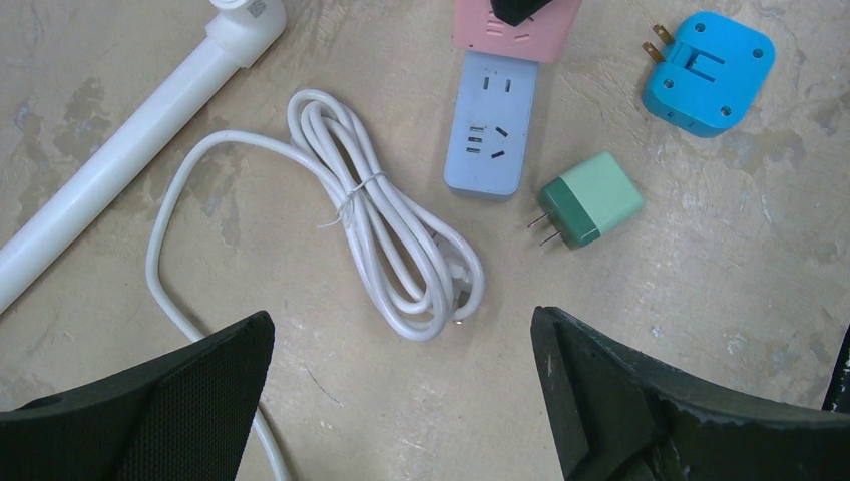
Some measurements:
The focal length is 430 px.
Suppose the power strip near (494, 104) stays put and the plug near (716, 59) gets nudged toward it. Seen from the camera, does the plug near (716, 59) slide right or left? Return JSON.
Answer:
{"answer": "left"}
Starting at the power strip near (494, 104) in the picture, which horizontal direction leads toward the plug near (716, 59), right or left? Return JSON.
Answer:
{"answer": "right"}
Which way should the gripper move sideways to back away from the pink socket cube near (532, 42), left or right, from the camera's view? Return JSON.
Answer:
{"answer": "left"}
